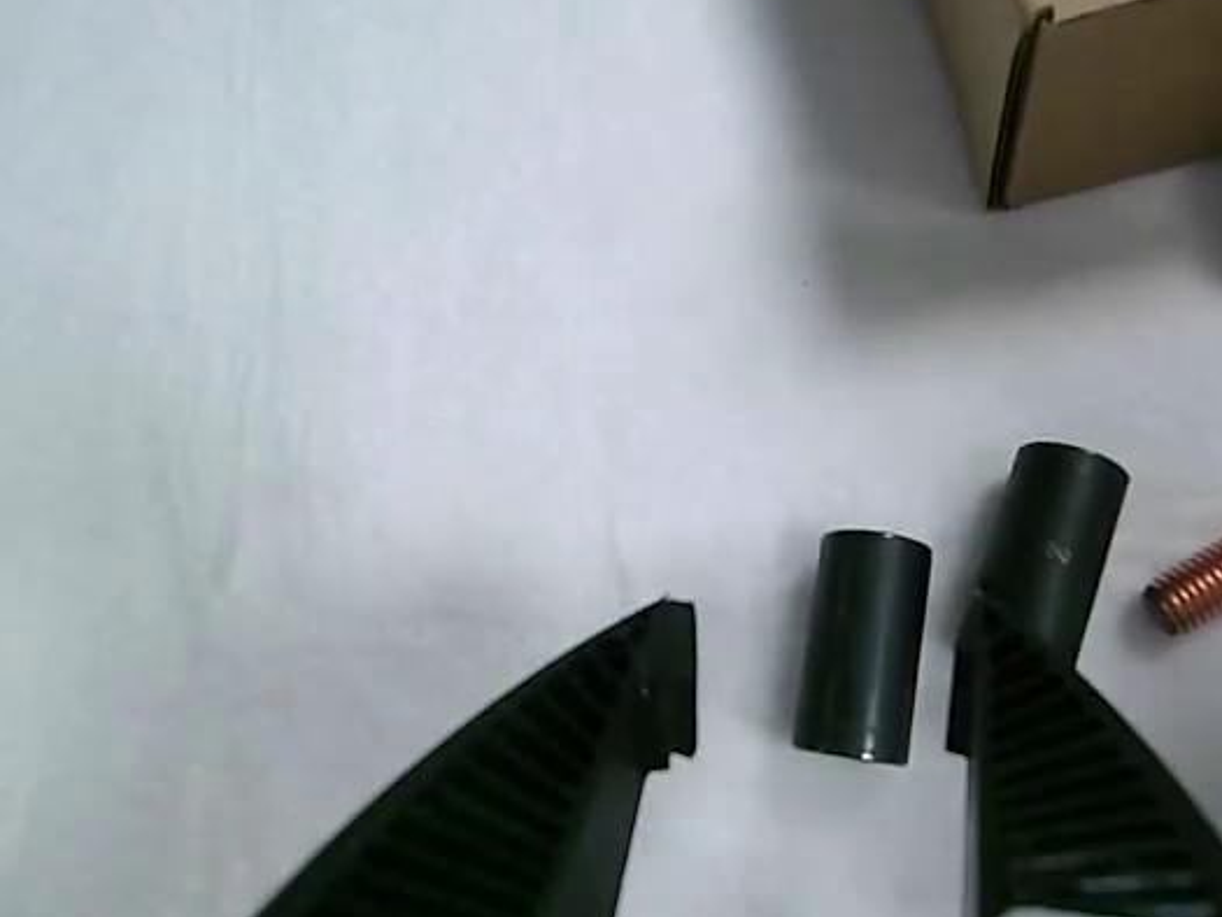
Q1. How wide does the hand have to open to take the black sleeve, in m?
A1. 0.017 m

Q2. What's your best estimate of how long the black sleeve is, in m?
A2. 0.033 m

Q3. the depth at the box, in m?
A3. 0.147 m

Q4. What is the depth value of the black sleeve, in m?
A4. 0.156 m

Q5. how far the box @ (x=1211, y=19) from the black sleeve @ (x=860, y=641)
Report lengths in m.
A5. 0.100 m

